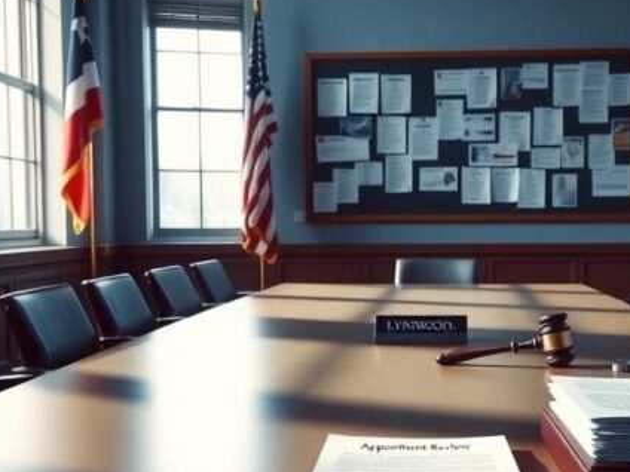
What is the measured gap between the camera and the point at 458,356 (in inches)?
62.9

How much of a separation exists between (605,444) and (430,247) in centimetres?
471

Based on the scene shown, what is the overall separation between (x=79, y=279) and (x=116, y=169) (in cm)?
94

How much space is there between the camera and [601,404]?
2.84 feet

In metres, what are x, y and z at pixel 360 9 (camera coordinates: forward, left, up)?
(5.56, -0.35, 1.69)

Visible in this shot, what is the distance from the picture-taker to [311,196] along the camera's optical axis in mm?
5612

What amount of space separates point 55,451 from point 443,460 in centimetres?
55

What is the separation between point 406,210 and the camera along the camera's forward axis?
5533 mm

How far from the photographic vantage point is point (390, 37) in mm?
5526

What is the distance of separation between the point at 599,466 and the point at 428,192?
15.7 ft

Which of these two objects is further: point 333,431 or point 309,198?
point 309,198

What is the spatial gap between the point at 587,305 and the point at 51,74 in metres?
3.91

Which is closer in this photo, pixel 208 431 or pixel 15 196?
pixel 208 431

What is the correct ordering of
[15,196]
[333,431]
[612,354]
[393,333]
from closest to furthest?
[333,431]
[612,354]
[393,333]
[15,196]

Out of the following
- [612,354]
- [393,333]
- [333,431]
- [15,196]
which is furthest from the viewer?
[15,196]

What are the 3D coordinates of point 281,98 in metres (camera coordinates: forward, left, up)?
(5.67, 0.24, 1.03)

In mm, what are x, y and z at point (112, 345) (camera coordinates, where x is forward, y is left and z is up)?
(2559, 657, -360)

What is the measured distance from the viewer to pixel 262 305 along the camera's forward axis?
111 inches

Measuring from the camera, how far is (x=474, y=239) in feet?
17.8

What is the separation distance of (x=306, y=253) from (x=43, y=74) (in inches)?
83.2

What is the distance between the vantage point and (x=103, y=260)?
551cm

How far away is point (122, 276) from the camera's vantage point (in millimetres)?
2881

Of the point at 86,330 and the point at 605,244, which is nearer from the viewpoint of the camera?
the point at 86,330
